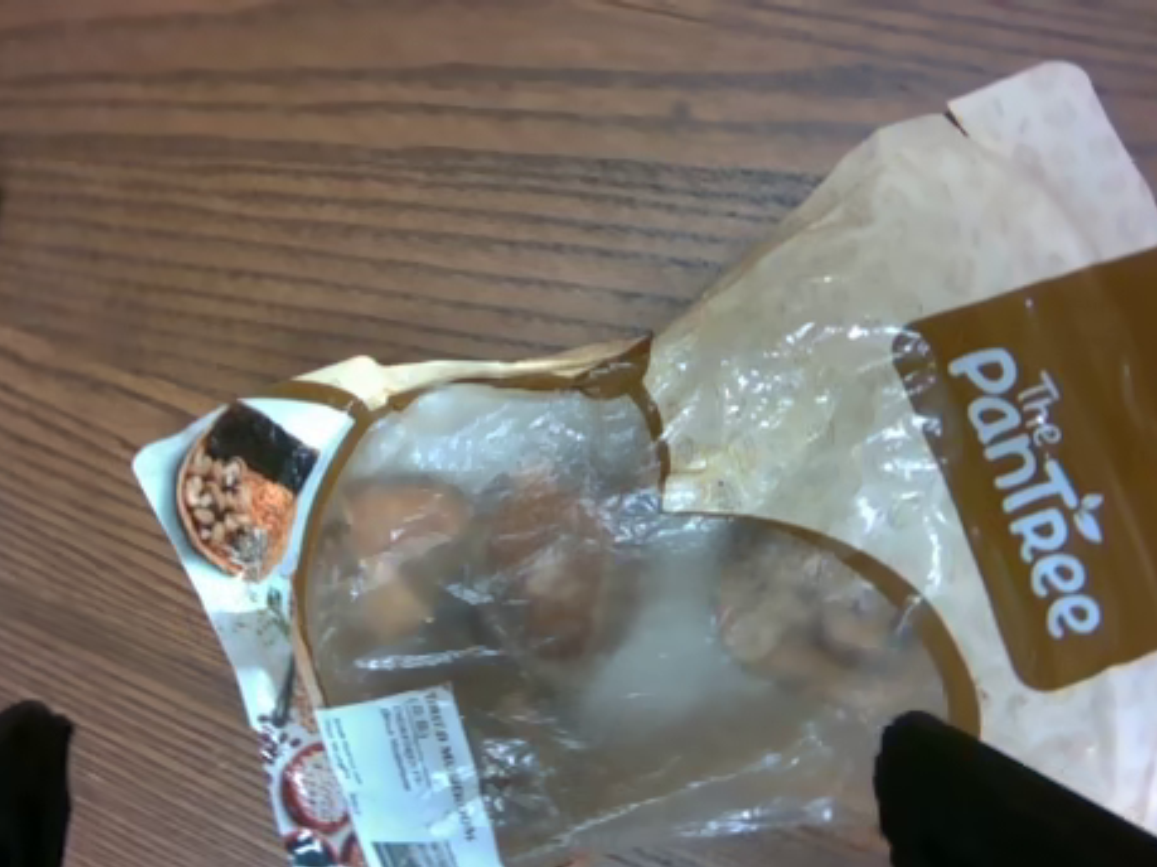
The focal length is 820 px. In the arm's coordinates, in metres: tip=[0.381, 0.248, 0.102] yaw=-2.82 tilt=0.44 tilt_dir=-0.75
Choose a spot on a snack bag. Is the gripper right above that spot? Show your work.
Snack bag: at (596, 575)
Going straight down, the gripper lands at: (576, 596)
Offset right in the image ≈ 0.004 m
Offset up in the image ≈ 0.005 m
Image right, in the arm's axes = (cos(yaw), sin(yaw)) = (cos(-2.82), sin(-2.82)) = (-0.949, -0.316)
Image up, in the arm's axes = (-sin(yaw), cos(yaw)) = (0.316, -0.949)
Move = offset right × image right + offset up × image up = 0.004 × (-0.949, -0.316) + 0.005 × (0.316, -0.949) = (-0.002, -0.006) m
Goal = tip + move = (0.381, 0.248) + (-0.002, -0.006) = (0.379, 0.242) m
Distance to move = √((-0.002)² + (-0.006)²) = 0.006 m
Lined up (within 0.02 m)? 0.006 < 0.02, so yes
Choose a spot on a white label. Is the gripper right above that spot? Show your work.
White label: at (394, 734)
Going straight down, the gripper lands at: (576, 596)
Offset right in the image ≈ -0.038 m
Offset up in the image ≈ -0.029 m
Image right, in the arm's axes = (cos(yaw), sin(yaw)) = (cos(-2.82), sin(-2.82)) = (-0.949, -0.316)
Image up, in the arm's axes = (-sin(yaw), cos(yaw)) = (0.316, -0.949)
Move = offset right × image right + offset up × image up = -0.038 × (-0.949, -0.316) + (-0.029) × (0.316, -0.949) = (0.027, 0.040) m
Goal = tip + move = (0.381, 0.248) + (0.027, 0.040) = (0.408, 0.288) m
Distance to move = √(0.027² + 0.040²) = 0.048 m
Lined up (within 0.02 m)? 0.048 ≥ 0.02, so no
